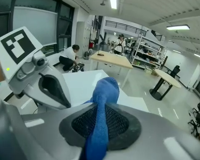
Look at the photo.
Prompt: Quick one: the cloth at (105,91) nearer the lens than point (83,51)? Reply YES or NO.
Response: YES

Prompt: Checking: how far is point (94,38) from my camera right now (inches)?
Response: 155.4 inches

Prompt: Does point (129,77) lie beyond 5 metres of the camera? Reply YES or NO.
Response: NO

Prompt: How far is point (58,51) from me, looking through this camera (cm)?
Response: 216.8 centimetres

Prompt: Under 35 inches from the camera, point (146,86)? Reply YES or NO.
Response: NO

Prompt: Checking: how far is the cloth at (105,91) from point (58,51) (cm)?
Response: 298.1 centimetres

